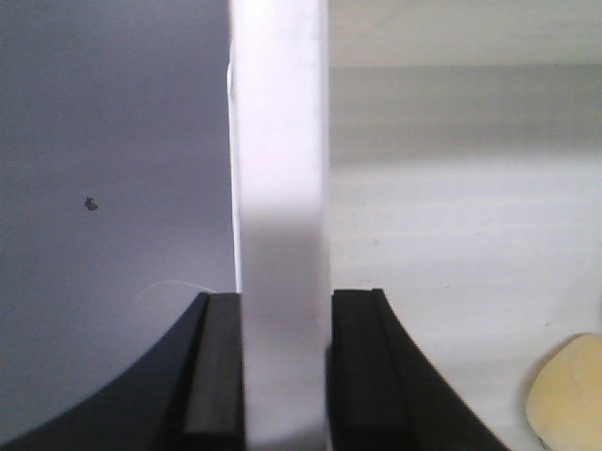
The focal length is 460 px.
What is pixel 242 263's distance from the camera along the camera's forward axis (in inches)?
3.36

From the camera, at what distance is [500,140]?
31.8cm

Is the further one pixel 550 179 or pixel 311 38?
pixel 550 179

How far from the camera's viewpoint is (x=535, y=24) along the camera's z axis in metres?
0.24

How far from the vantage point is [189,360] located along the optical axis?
0.09 meters

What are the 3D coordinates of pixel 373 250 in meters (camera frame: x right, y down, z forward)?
(0.056, 0.030, 0.308)

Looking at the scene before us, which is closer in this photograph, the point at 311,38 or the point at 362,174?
the point at 311,38

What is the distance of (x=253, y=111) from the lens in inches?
3.38

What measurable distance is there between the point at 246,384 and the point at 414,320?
0.833ft

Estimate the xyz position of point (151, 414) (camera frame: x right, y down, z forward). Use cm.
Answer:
(-2.0, 3.1, 6.9)

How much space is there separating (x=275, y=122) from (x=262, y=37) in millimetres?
15

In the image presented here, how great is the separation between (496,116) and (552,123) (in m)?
0.04

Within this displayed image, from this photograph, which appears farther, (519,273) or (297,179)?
(519,273)

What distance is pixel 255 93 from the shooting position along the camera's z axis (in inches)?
3.35

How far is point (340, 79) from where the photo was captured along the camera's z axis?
306mm

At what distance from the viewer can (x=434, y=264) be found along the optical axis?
31.4 centimetres

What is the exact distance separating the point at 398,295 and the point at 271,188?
9.75 inches

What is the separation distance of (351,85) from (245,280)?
0.800 ft

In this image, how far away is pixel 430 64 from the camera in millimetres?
306

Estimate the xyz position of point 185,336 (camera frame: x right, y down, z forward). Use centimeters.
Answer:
(-2.1, 2.7, 9.4)

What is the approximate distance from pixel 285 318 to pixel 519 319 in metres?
0.29
